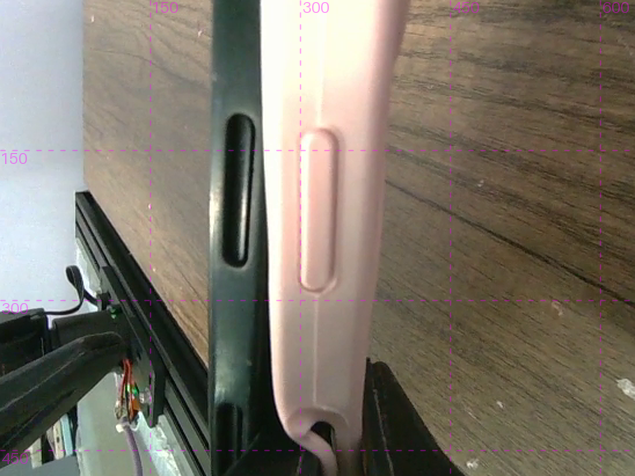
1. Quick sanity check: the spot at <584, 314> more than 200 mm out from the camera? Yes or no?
No.
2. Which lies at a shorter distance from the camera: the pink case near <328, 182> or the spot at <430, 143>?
Checking the pink case near <328, 182> against the spot at <430, 143>, the one with less depth is the pink case near <328, 182>.
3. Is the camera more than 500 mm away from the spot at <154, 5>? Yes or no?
No.
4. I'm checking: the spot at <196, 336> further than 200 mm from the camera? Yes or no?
Yes.
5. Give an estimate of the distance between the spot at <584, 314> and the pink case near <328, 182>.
Taking depth into account, the spot at <584, 314> and the pink case near <328, 182> are 98 mm apart.
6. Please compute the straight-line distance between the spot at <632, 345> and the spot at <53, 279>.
The 3D distance between the spot at <632, 345> and the spot at <53, 279> comes to 777 mm.
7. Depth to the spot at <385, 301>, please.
The z-distance from the camera to the spot at <385, 301> is 170 mm.
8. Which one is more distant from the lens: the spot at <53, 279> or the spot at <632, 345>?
Of the spot at <53, 279> and the spot at <632, 345>, the camera is farther from the spot at <53, 279>.
